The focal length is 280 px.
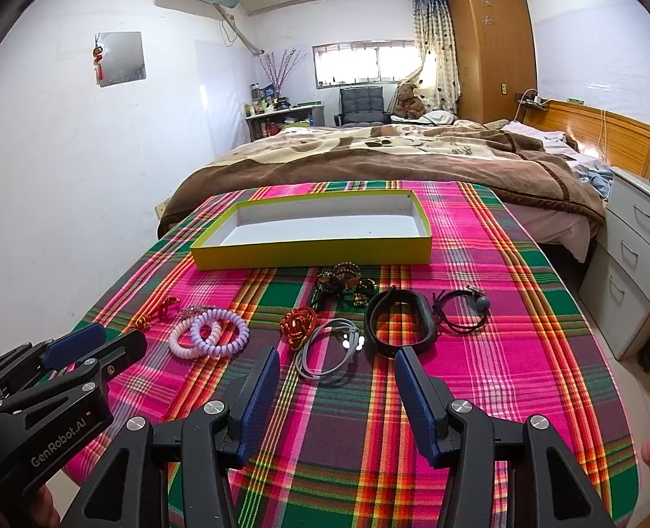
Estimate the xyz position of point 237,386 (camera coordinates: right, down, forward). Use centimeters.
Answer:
(-3.1, 4.2, 8.5)

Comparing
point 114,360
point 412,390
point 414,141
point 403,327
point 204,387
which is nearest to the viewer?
point 412,390

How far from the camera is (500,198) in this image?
71.9 cm

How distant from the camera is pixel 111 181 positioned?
117.8 cm

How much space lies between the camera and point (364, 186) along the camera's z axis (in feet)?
1.69

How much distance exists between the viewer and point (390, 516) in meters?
0.10

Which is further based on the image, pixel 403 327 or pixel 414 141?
pixel 414 141

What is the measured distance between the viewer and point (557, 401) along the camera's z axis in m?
0.12

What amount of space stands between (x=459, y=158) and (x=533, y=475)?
1.09 m

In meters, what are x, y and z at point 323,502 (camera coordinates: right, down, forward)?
(-0.002, 0.127, 0.108)

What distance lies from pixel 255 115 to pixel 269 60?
767mm

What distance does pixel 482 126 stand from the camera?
53.92 inches

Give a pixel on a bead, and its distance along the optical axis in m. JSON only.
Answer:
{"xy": [463, 313], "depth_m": 0.216}

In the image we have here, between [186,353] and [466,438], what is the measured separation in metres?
0.22

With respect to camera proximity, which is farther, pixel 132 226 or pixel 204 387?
pixel 132 226

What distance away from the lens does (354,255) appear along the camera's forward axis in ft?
0.94

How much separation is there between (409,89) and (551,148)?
1.76 meters

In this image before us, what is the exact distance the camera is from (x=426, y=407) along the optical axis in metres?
0.07
